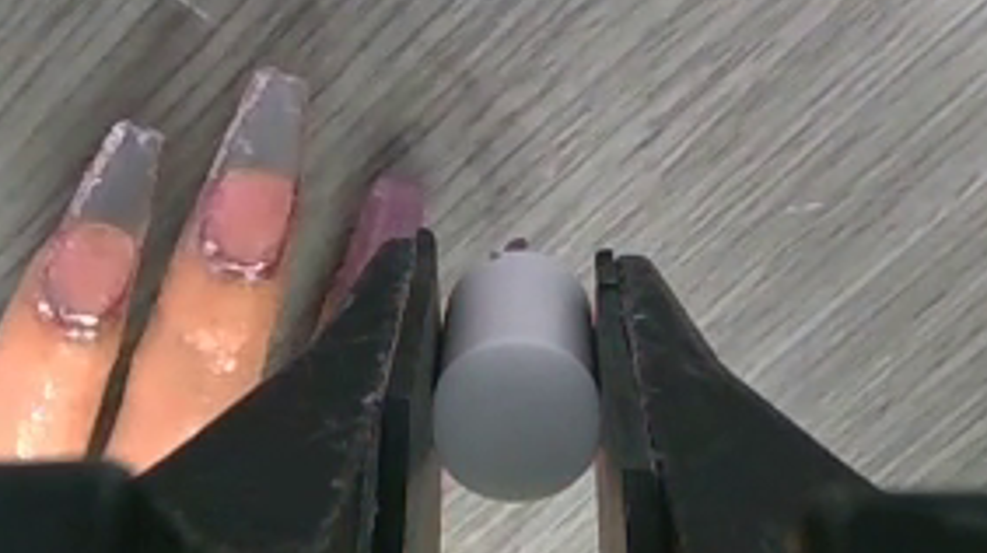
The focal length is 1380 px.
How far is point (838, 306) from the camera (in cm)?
19.4
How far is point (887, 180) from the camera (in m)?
0.185
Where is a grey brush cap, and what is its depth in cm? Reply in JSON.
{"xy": [516, 397], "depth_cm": 12.0}
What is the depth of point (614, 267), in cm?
13.8
